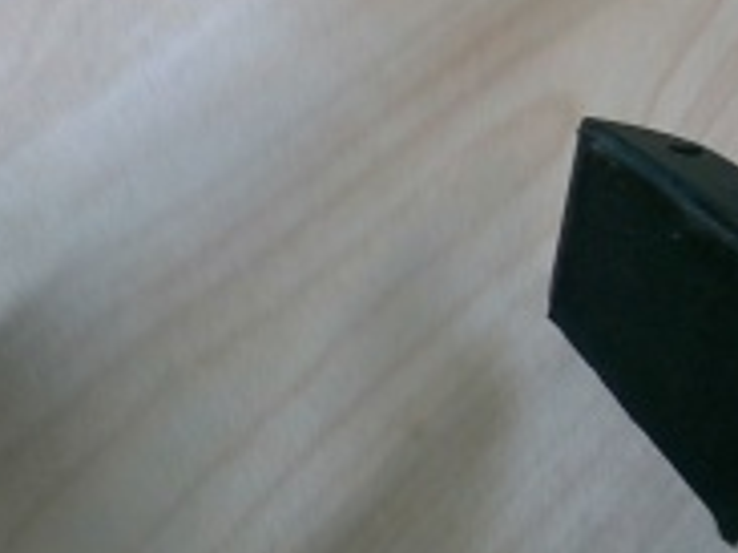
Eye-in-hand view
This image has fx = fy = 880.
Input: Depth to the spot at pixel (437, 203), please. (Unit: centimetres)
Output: 12.5 centimetres
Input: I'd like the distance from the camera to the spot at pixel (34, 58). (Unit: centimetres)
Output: 11.9 centimetres
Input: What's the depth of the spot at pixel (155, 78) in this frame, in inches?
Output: 4.8 inches
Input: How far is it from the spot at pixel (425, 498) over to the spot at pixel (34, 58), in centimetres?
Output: 8.0 centimetres
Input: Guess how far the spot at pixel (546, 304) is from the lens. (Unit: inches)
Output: 4.9 inches
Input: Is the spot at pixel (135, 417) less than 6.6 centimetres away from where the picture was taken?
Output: no
